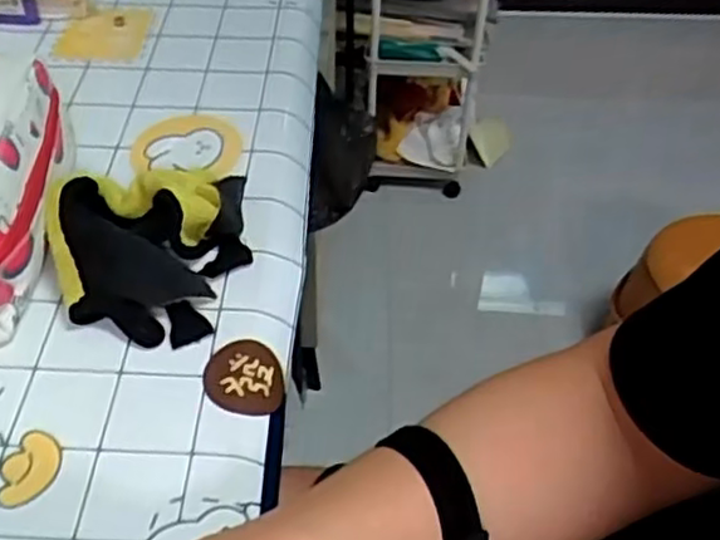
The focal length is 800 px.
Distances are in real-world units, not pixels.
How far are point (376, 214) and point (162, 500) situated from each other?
1334 mm

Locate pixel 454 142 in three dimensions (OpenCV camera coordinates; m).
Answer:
(0.196, -0.266, 1.682)

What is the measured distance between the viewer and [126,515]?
39.3 cm

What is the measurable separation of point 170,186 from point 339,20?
1083 millimetres

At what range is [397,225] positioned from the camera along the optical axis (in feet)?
5.690

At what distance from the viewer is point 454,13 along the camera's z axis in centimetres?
152.6

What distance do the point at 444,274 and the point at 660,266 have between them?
59.0 cm

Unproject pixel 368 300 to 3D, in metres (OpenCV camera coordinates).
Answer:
(0.019, 0.068, 1.766)

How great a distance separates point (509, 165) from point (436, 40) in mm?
394

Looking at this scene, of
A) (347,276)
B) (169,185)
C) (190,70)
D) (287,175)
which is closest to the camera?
(169,185)

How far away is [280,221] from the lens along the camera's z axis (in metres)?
0.543

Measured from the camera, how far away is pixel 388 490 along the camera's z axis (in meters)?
0.367

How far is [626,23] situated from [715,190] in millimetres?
505

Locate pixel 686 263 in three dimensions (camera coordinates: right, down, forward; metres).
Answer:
(0.522, -0.011, 1.301)

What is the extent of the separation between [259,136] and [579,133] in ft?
4.708

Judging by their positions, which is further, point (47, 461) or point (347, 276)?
point (347, 276)

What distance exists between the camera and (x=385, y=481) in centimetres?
37.1

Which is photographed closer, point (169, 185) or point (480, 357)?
point (169, 185)

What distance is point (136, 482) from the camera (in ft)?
1.329

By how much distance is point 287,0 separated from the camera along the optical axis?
2.410ft

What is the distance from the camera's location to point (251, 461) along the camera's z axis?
420 mm

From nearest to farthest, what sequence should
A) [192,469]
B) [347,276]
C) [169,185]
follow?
1. [192,469]
2. [169,185]
3. [347,276]
